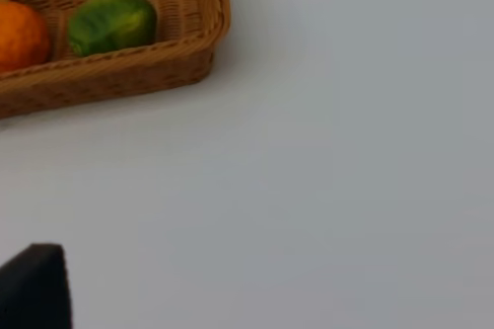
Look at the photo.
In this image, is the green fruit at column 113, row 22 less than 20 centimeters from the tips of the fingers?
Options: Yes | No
No
